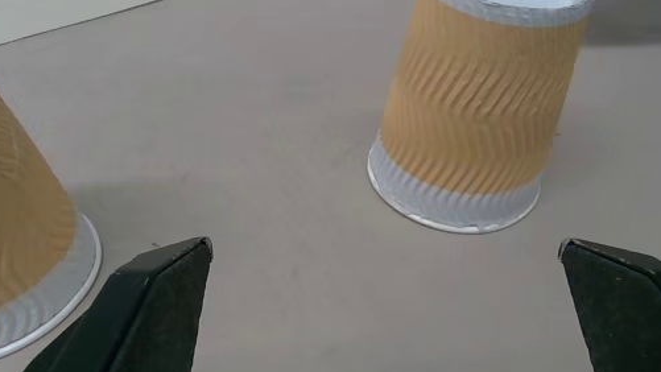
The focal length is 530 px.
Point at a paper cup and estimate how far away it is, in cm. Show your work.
Position in the image: (457, 158)
Opposite edges: (398, 64), (561, 109)
Size in the image = √((561 - 398)² + (109 - 64)²) = 169 px
Physical size ≈ 5.9 cm
Depth = focal length × physical size / size in the image = 530 × 5.9 / 169 = 18.5 cm
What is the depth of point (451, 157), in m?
0.19
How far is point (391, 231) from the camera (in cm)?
20.7
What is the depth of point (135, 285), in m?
0.07
